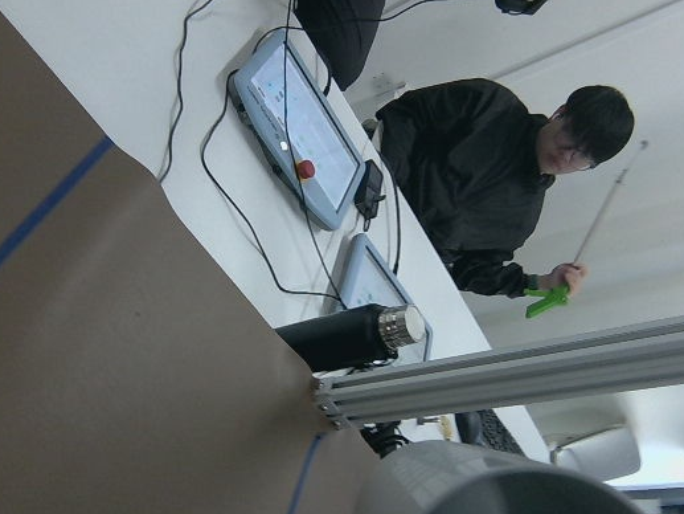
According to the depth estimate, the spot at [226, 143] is 0.88m from the camera.
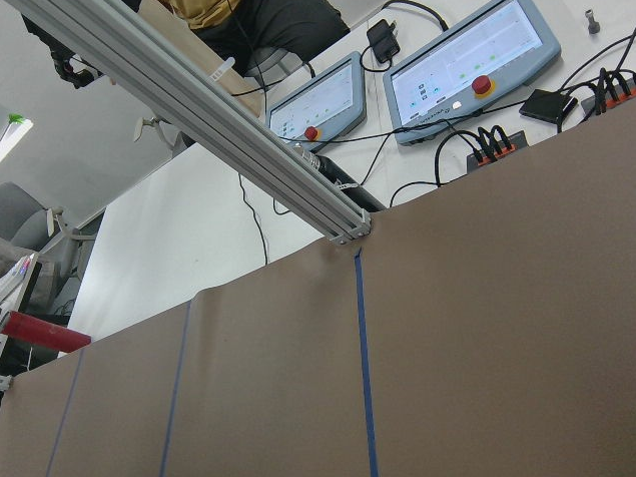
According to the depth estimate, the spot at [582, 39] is 0.72m from the camera.
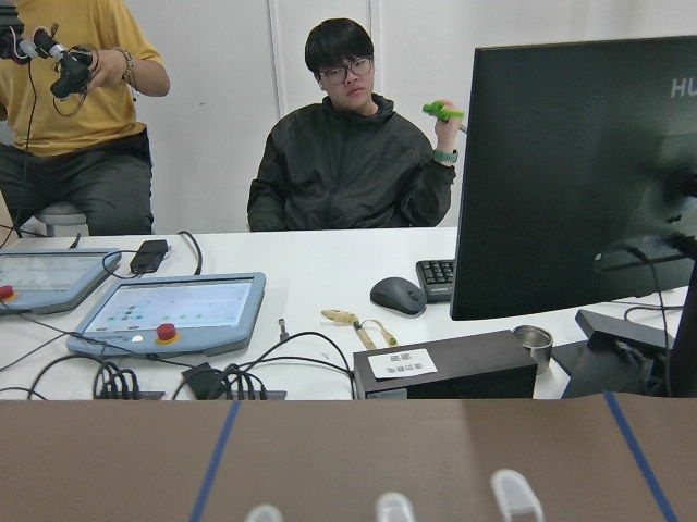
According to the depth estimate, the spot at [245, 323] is 0.82m from the camera.
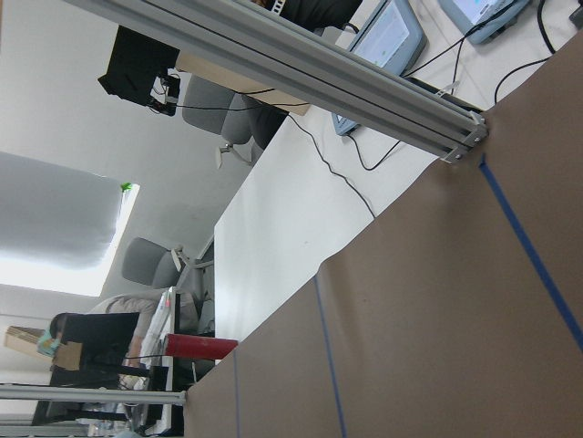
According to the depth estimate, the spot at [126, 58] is 1.07m from the camera.
